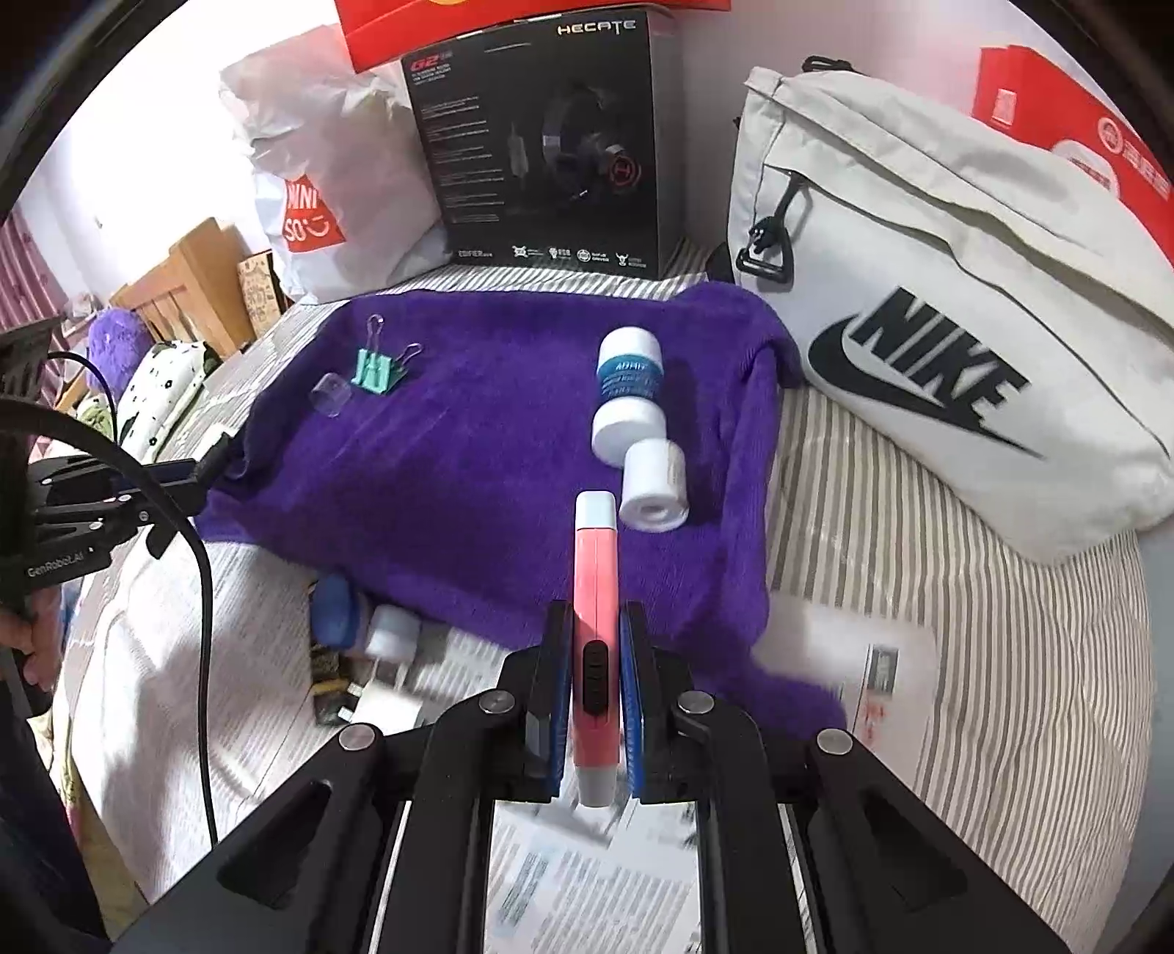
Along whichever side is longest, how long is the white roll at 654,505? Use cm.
4.2 cm.
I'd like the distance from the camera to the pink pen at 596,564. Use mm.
121 mm.
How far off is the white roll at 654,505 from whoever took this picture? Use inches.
7.6 in.
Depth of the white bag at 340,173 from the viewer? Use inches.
10.1 in.
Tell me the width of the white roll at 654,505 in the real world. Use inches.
1.1 in.
